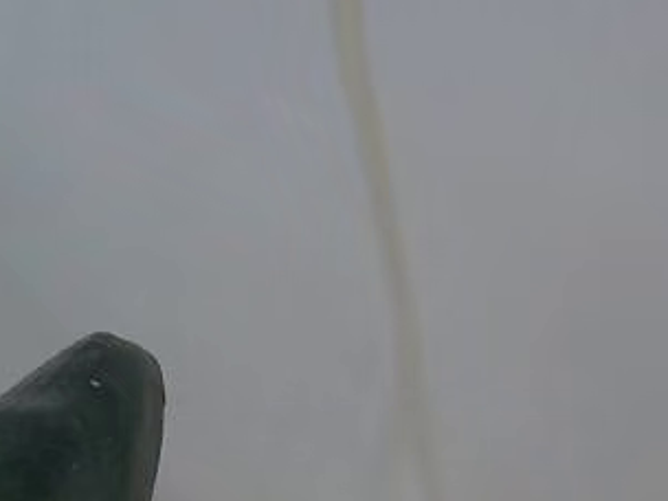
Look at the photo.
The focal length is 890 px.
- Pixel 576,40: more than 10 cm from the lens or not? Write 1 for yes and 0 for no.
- 1
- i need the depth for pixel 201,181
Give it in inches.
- 11.8 in
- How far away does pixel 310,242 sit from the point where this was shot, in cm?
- 29.3 cm
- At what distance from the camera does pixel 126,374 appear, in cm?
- 9.3 cm
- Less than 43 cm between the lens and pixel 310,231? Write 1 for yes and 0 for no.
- 1
